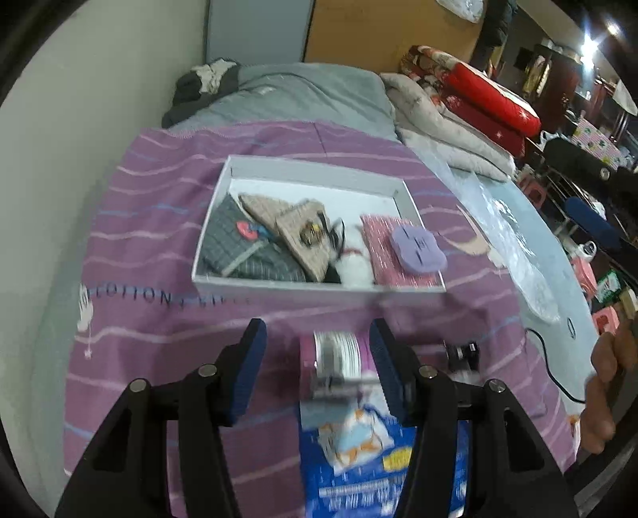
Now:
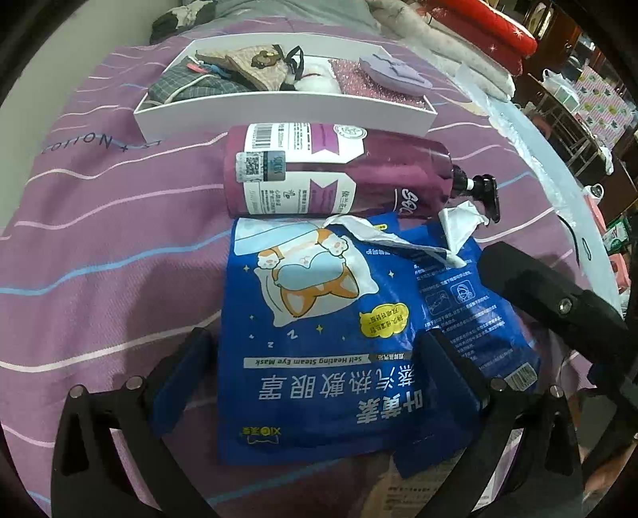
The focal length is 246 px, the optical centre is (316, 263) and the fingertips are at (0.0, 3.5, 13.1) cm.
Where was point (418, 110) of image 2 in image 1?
[432, 291]
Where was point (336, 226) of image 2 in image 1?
[367, 407]
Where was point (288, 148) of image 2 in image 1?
[346, 372]
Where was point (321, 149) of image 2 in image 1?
[366, 371]
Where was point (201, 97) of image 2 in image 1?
[261, 280]
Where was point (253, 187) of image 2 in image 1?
[320, 392]
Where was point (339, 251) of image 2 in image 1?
[369, 424]
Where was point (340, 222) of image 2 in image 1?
[370, 403]
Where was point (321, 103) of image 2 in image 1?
[361, 297]
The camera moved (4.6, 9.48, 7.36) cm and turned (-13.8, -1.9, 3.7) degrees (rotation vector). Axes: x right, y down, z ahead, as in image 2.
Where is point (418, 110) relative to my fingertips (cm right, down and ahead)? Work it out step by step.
In image 1: (432, 291)
Lens distortion: too large to triangulate
Estimated depth ≈ 17.0 cm
Right of the camera ≈ 8.9 cm
Down from the camera ≈ -13.3 cm
From the fingertips = (right, down, depth) − fingertips = (8.9, -13.3, 17.0) − (0.0, 3.5, 13.1) = (8.9, -16.8, 3.9) cm
Would the fingertips close on that exact spot? no
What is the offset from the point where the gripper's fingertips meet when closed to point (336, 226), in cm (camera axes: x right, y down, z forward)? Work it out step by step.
In image 1: (367, 407)
Lens distortion: too large to triangulate
Estimated depth ≈ 13.1 cm
Right of the camera = (x − centre x) × depth ÷ focal length = (336 − 316) × 13.1 ÷ 246 = 1.1 cm
Down from the camera = (y − centre y) × depth ÷ focal length = (226 − 263) × 13.1 ÷ 246 = -2.0 cm
From the fingertips = (right, down, depth) − fingertips = (1.1, -2.0, 13.1) − (0.0, 3.5, 13.1) = (1.1, -5.5, 0.0) cm
Would the fingertips close on that exact spot? no
